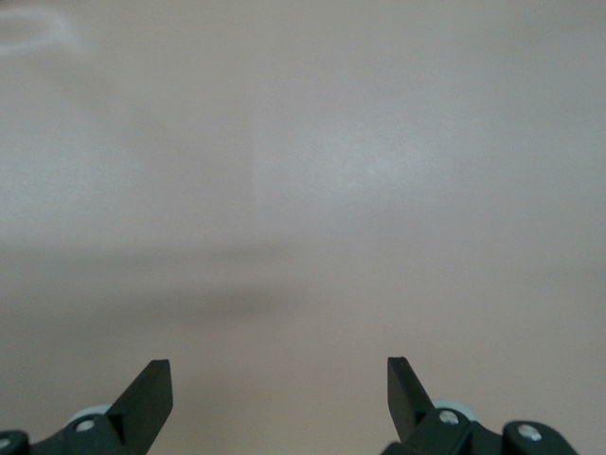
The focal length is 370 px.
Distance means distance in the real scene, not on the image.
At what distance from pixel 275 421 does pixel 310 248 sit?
32.0cm

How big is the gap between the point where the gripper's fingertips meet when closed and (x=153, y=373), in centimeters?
5.3

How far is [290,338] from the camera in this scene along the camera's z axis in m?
0.646

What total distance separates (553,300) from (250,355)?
54.3 centimetres

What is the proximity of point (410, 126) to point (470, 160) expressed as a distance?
0.117m

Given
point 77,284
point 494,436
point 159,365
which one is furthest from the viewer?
point 77,284

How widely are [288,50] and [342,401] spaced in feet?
2.014

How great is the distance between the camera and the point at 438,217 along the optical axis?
0.626 metres

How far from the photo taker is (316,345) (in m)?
0.647

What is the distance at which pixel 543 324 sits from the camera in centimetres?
64.2

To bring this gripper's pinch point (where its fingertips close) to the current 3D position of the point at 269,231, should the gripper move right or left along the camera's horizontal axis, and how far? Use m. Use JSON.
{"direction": "left", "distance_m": 0.051}

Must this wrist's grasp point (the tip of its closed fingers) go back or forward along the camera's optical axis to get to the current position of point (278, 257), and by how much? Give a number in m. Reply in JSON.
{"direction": "forward", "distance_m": 0.470}

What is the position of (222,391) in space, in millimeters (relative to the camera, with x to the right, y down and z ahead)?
(-147, 290, 653)

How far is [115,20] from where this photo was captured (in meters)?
0.601

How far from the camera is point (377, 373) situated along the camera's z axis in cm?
65.1

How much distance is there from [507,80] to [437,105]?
123 millimetres

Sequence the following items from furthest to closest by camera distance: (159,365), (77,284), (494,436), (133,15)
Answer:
1. (77,284)
2. (133,15)
3. (159,365)
4. (494,436)

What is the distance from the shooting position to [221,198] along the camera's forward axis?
62.4 cm

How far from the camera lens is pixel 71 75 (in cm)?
60.7

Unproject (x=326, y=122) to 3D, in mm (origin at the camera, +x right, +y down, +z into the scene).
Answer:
(35, -178, 614)

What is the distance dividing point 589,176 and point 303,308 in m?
0.539

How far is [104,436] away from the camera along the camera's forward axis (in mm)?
99

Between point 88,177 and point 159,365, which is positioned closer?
point 159,365

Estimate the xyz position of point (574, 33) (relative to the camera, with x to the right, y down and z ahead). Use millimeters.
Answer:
(444, -323, 601)

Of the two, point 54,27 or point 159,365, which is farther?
point 54,27

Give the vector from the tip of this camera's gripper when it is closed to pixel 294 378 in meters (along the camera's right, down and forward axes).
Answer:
(-0.008, 0.207, 0.488)
